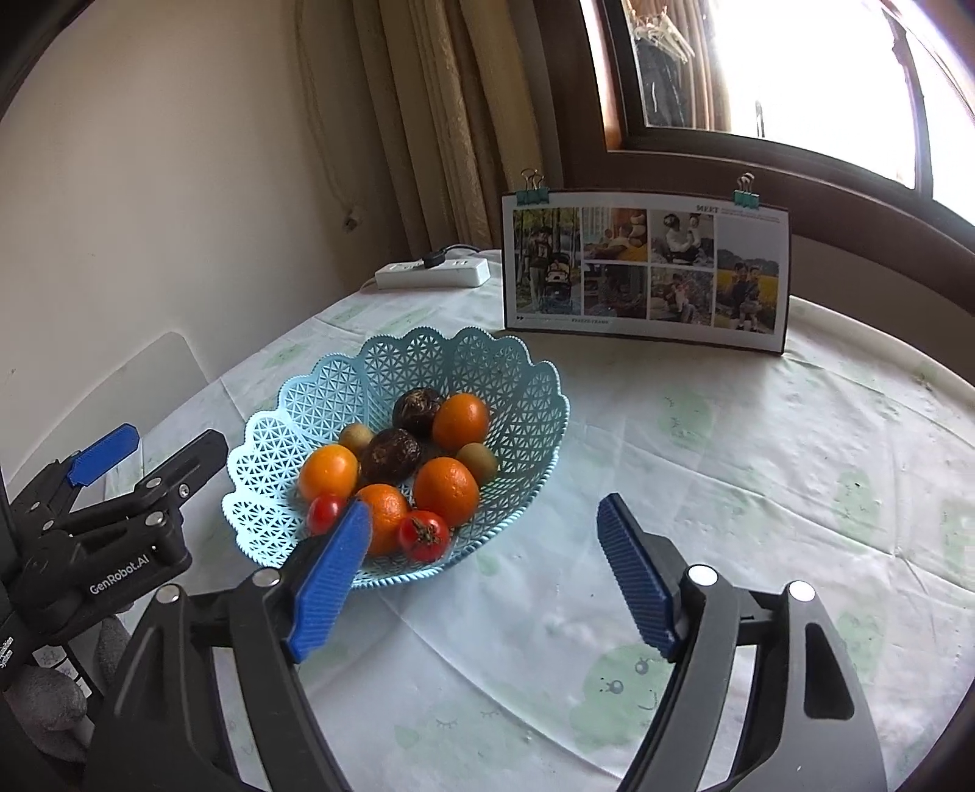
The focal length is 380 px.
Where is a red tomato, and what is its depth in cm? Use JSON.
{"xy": [425, 534], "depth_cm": 16.5}
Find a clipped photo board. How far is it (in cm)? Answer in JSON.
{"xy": [638, 265], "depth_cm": 31.4}
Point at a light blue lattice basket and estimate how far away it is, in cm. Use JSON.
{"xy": [343, 388], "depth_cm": 28.7}
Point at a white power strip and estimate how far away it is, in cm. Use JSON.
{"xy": [465, 273], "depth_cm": 50.1}
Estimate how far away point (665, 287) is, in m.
0.31
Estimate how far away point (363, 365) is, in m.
0.29
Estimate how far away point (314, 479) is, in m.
0.21
